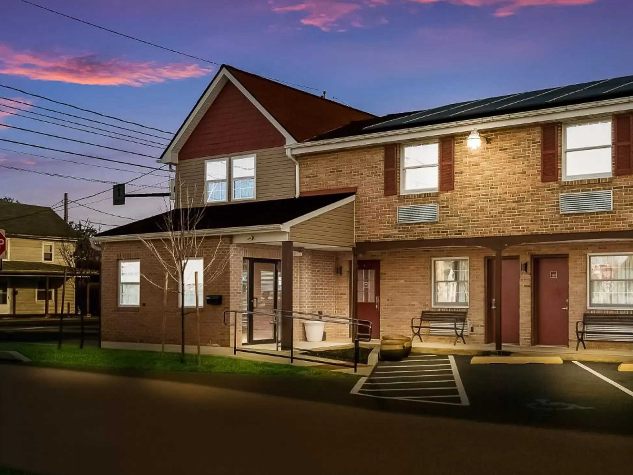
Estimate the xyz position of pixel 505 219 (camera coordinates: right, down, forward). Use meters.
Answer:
(5.02, -0.48, 21.18)

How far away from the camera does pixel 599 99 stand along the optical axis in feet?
64.4

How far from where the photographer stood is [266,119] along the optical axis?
2641cm

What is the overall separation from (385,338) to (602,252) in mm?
6180

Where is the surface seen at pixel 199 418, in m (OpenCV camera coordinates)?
(-1.66, 2.58, 11.65)

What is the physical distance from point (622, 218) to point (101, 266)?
16.2 metres

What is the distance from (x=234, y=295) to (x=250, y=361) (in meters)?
3.40

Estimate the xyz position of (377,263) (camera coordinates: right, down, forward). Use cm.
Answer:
(189, 82, 2475)

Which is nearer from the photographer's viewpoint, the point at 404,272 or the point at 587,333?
the point at 587,333

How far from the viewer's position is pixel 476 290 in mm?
22773

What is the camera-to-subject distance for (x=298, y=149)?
25255mm

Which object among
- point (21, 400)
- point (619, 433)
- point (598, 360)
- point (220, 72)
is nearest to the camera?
point (619, 433)

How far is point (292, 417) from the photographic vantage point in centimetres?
1169

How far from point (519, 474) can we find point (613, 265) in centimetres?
1385

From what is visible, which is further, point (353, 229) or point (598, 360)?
point (353, 229)

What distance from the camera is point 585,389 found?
13989 mm

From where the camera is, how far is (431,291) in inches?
927

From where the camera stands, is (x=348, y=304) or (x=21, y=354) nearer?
(x=21, y=354)

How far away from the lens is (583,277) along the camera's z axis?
68.8ft

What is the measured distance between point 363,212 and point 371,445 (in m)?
14.8

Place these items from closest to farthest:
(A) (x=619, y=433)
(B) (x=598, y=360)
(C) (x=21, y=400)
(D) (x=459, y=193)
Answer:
(A) (x=619, y=433), (C) (x=21, y=400), (B) (x=598, y=360), (D) (x=459, y=193)

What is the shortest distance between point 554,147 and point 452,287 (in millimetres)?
5286

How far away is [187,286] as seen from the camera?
919 inches
